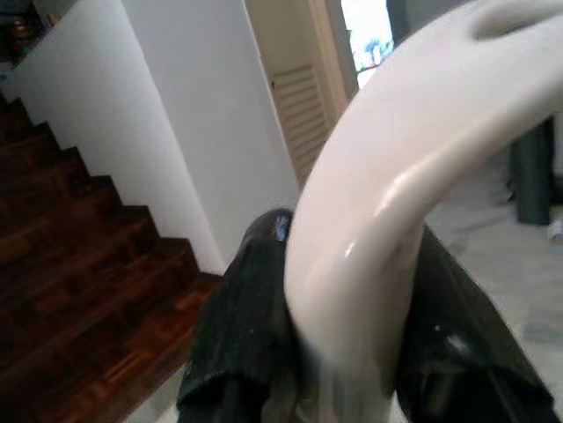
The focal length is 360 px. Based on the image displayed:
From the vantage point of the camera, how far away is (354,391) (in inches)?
2.49

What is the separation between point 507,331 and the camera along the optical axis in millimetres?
62

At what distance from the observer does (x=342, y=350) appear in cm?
5.9

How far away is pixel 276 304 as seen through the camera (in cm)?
6.1

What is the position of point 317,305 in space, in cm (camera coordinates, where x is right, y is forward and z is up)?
(0.6, 5.7, -1.6)

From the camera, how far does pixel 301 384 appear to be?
6.4cm

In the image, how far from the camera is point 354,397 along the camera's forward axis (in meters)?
0.064

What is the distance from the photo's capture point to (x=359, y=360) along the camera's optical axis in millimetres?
60

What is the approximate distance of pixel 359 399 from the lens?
0.064 m

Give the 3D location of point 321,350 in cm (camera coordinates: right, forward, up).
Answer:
(0.7, 6.0, -2.4)

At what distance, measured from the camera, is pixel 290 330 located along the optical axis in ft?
0.200
